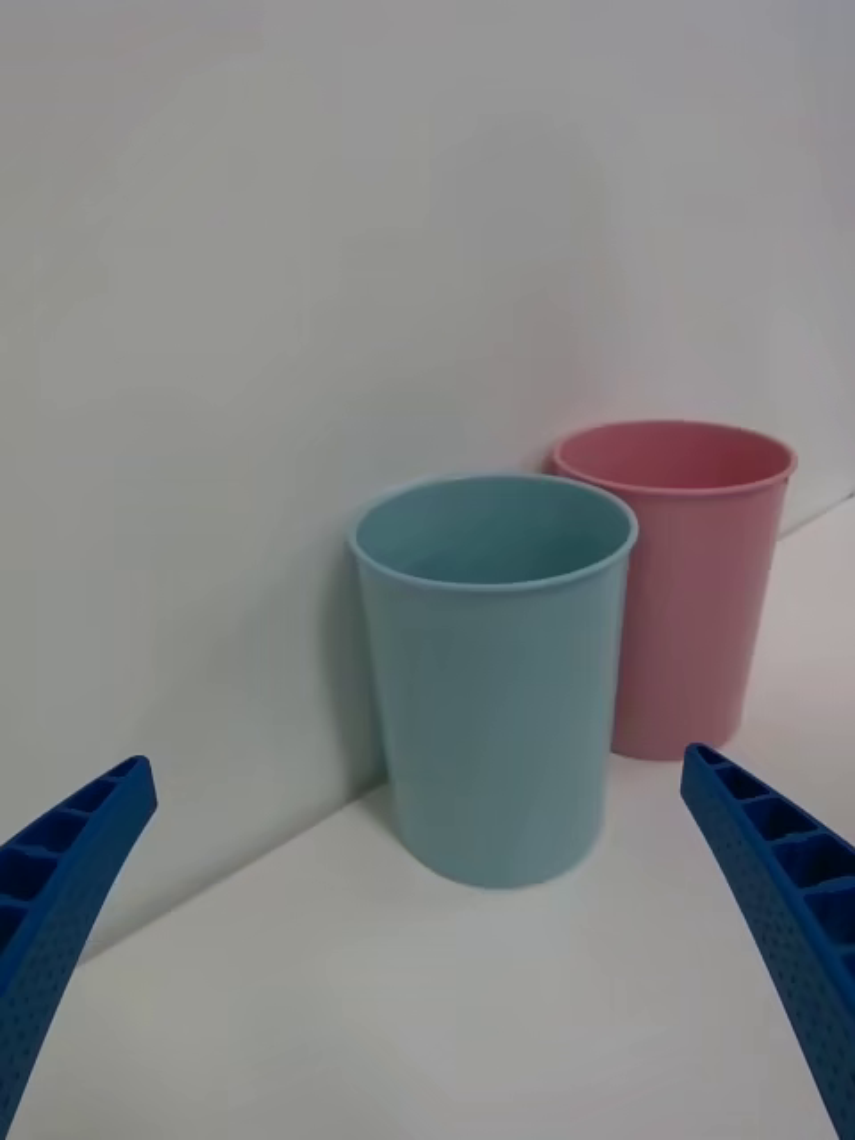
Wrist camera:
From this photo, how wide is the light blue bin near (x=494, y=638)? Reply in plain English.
The estimated width of the light blue bin near (x=494, y=638) is 14.5 cm.

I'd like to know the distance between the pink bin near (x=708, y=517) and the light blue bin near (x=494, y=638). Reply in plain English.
A string stretched from the pink bin near (x=708, y=517) to the light blue bin near (x=494, y=638) would measure 18.0 cm.

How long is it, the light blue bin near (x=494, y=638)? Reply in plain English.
Physically, the light blue bin near (x=494, y=638) is about 26.8 cm in length.

